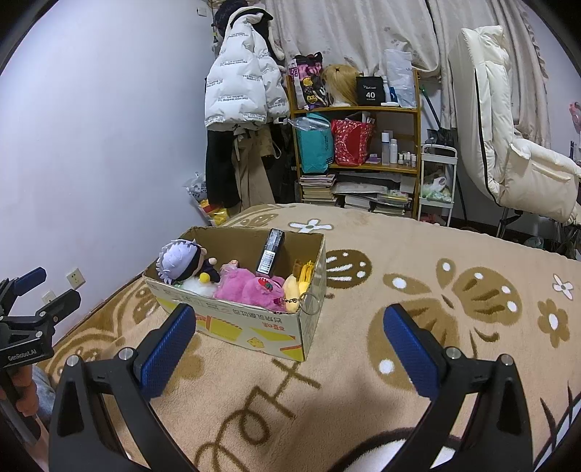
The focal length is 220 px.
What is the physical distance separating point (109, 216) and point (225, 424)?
1152 mm

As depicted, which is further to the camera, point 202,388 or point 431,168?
point 431,168

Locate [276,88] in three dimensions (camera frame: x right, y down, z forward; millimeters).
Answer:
(-66, -777, 949)

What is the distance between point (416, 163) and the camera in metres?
1.00

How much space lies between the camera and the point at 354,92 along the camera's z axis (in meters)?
0.96

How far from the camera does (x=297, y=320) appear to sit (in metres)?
0.21

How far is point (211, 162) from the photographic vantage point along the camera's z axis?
113.9 cm

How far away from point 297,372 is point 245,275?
145 millimetres

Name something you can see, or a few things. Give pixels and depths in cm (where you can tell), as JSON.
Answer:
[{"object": "pink plush", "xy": [251, 291], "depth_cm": 24.8}, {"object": "dark carton", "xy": [271, 252], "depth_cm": 29.2}, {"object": "open cardboard box", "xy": [254, 329], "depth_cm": 24.7}, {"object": "key ring", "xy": [310, 304]}]

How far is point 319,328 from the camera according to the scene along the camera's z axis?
0.31 m

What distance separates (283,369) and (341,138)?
1.12 meters

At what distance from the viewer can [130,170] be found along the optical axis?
36.55 inches

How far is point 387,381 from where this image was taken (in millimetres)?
219

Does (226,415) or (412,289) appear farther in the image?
(412,289)

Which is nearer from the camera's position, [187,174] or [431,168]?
[431,168]

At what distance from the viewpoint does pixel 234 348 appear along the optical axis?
29.4 cm

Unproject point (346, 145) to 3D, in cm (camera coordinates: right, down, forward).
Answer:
(30.3, -50.7, 108.8)

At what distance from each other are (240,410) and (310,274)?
199 mm
